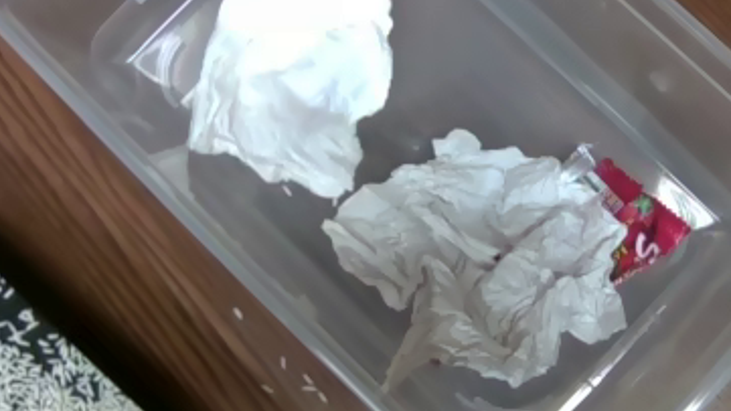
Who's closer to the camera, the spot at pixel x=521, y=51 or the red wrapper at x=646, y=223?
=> red wrapper at x=646, y=223
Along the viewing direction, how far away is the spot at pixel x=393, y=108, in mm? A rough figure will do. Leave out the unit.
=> 351
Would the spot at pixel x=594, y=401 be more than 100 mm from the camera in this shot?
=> yes
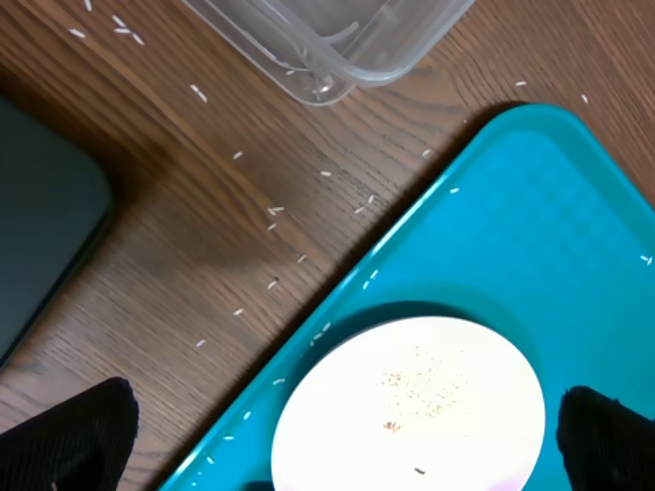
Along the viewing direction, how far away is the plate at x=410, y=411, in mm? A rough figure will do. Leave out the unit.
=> 292
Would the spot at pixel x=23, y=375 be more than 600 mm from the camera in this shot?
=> no
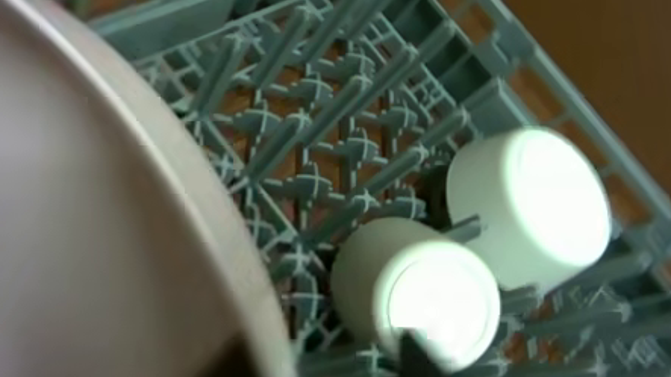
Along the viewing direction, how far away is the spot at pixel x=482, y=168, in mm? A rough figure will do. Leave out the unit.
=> 316
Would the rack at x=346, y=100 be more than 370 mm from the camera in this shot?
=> no
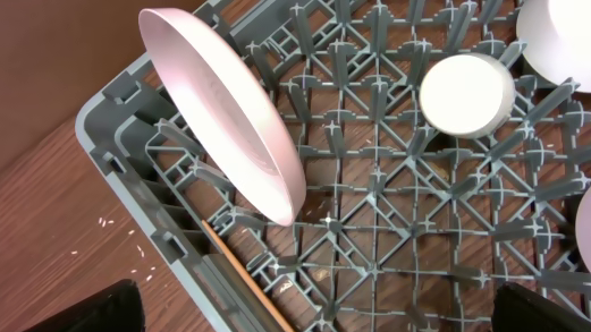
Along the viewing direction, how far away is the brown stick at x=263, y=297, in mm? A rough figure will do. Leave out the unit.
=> 345
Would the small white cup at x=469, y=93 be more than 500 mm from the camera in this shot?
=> no
